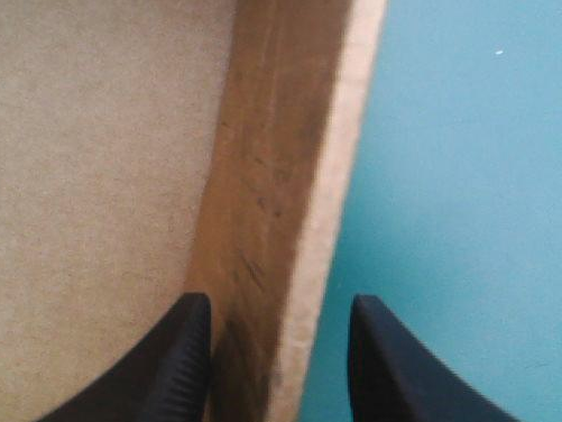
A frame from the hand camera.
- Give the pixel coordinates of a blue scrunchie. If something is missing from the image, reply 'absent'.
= absent
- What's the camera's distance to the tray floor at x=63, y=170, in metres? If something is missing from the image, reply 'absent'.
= 0.188
